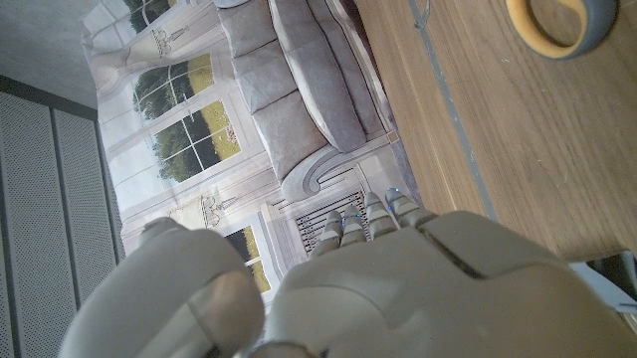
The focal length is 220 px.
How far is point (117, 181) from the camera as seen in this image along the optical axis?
0.704 meters

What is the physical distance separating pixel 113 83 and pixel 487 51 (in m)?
1.040

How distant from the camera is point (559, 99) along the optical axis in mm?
155

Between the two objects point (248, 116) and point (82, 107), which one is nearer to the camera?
point (248, 116)

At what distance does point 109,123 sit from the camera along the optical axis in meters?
0.735

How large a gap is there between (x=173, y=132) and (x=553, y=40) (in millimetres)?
796

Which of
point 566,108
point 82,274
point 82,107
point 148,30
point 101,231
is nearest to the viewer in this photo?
point 566,108

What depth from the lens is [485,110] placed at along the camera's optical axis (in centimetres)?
23.3

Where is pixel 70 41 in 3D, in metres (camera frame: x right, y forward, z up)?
(-1.145, 1.043, 0.623)

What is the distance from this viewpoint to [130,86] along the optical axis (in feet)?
2.407

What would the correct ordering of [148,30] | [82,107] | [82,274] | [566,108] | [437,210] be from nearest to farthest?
1. [566,108]
2. [437,210]
3. [148,30]
4. [82,274]
5. [82,107]

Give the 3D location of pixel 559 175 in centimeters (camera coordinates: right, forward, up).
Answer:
(19.0, 17.1, 0.7)

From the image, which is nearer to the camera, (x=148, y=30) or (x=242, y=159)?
(x=242, y=159)

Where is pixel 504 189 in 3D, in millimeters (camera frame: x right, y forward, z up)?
(205, 239, -4)

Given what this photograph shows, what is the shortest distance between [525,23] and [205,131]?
69.9 centimetres

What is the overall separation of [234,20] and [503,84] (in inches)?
31.22

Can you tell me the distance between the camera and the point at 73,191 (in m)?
1.218

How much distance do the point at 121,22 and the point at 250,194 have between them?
2.587ft

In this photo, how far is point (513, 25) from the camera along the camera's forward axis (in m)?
0.174

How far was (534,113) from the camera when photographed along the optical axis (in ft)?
0.580

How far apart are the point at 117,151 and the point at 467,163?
0.934 m

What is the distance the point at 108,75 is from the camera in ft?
2.532

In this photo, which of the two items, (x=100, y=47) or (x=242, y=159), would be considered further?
(x=100, y=47)
